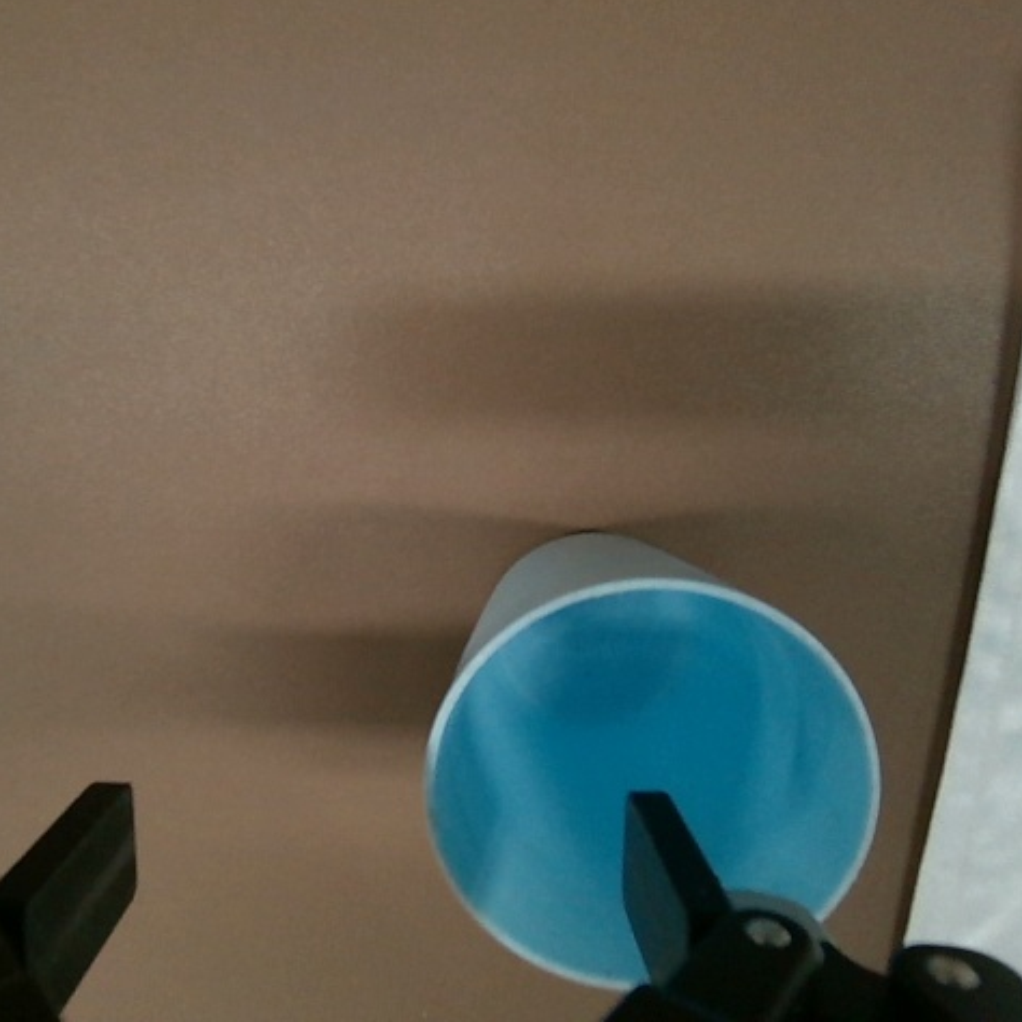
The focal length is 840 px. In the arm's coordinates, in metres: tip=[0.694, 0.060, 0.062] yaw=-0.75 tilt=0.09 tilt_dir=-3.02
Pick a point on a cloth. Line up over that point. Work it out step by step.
Cloth: pixel (1018, 869)
Going straight down, the gripper lands at: (410, 701)
Error right in the image ~ 0.167 m
Error up in the image ~ -0.048 m
Image right, in the arm's axes = (cos(yaw), sin(yaw)) = (cos(-0.75), sin(-0.75)) = (0.732, -0.682)
Image up, in the arm's axes = (-sin(yaw), cos(yaw)) = (0.682, 0.732)
Move = error right * image right + error up * image up = 0.167 * (0.732, -0.682) + (-0.048) * (0.682, 0.732) = (0.090, -0.149) m
New position = tip + move = (0.694, 0.060) + (0.090, -0.149) = (0.784, -0.089) m
Length of the move = sqrt(0.090**2 + (-0.149)**2) = 0.174 m
Already lined up (within 0.02 m)? 0.174 >= 0.02, so no
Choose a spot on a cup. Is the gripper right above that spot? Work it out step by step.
Cup: pixel (615, 675)
Going straight down, the gripper lands at: (410, 701)
Error right in the image ~ 0.055 m
Error up in the image ~ 0.008 m
Image right, in the arm's axes = (cos(yaw), sin(yaw)) = (cos(-0.75), sin(-0.75)) = (0.732, -0.682)
Image up, in the arm's axes = (-sin(yaw), cos(yaw)) = (0.682, 0.732)
Move = error right * image right + error up * image up = 0.055 * (0.732, -0.682) + 0.008 * (0.682, 0.732) = (0.046, -0.032) m
New position = tip + move = (0.694, 0.060) + (0.046, -0.032) = (0.740, 0.028) m
Length of the move = sqrt(0.046**2 + (-0.032)**2) = 0.056 m
Lined up (within 0.02 m)? 0.056 >= 0.02, so no
